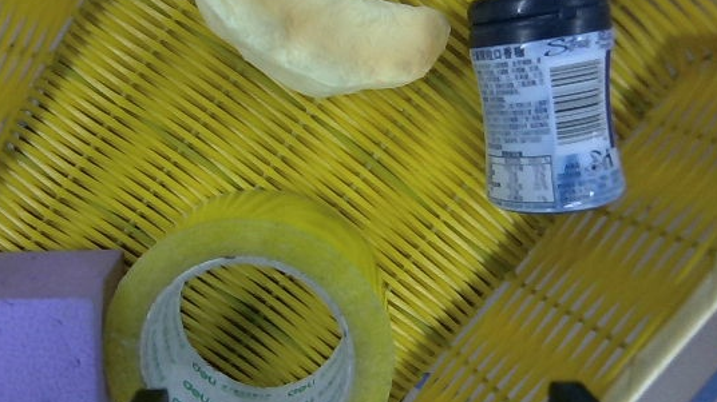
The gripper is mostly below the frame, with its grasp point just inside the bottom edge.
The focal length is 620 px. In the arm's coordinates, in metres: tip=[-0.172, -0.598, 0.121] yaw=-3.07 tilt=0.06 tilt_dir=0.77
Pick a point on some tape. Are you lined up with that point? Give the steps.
Tape: at (273, 217)
Spot straight below the gripper: (352, 310)
Gap right in the picture ≈ -0.029 m
Gap up in the picture ≈ 0.032 m
Picture right, in the arm's axes = (cos(yaw), sin(yaw)) = (cos(-3.07), sin(-3.07)) = (-0.997, -0.072)
Picture up, in the arm's axes = (-sin(yaw), cos(yaw)) = (0.072, -0.997)
Move = gap right × picture right + gap up × picture up = -0.029 × (-0.997, -0.072) + 0.032 × (0.072, -0.997) = (0.031, -0.030) m
Goal = tip + move = (-0.172, -0.598) + (0.031, -0.030) = (-0.141, -0.628) m
Length of the move = √(0.031² + (-0.030)²) = 0.043 m
Lined up (within 0.02 m)? 0.043 ≥ 0.02, so no
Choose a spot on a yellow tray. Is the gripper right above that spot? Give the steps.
Yellow tray: at (54, 54)
Spot straight below the gripper: (352, 310)
Gap right in the picture ≈ -0.124 m
Gap up in the picture ≈ 0.097 m
Picture right, in the arm's axes = (cos(yaw), sin(yaw)) = (cos(-3.07), sin(-3.07)) = (-0.997, -0.072)
Picture up, in the arm's axes = (-sin(yaw), cos(yaw)) = (0.072, -0.997)
Move = gap right × picture right + gap up × picture up = -0.124 × (-0.997, -0.072) + 0.097 × (0.072, -0.997) = (0.131, -0.088) m
Goal = tip + move = (-0.172, -0.598) + (0.131, -0.088) = (-0.041, -0.686) m
Length of the move = √(0.131² + (-0.088)²) = 0.158 m
Lined up (within 0.02 m)? 0.158 ≥ 0.02, so no
